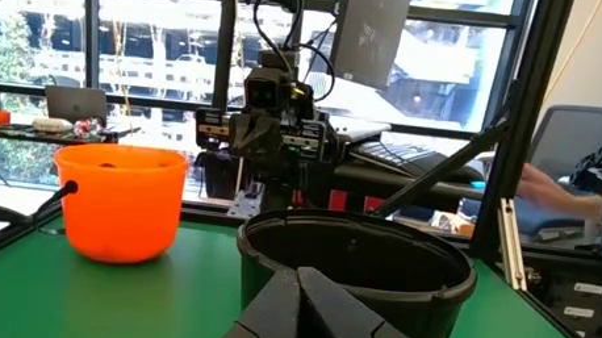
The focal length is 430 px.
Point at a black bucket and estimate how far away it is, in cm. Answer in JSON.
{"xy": [356, 270], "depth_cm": 41.4}
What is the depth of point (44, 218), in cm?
65.5
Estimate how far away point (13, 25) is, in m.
3.19
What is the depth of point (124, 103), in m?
3.25
